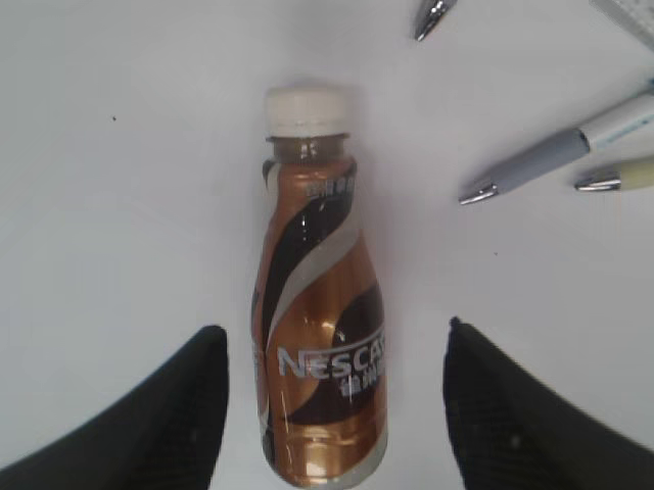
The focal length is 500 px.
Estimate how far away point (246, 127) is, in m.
0.228
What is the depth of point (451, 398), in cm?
11.4
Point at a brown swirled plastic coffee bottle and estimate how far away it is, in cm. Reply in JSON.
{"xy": [317, 303], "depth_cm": 19.3}
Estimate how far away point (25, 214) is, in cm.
25.0
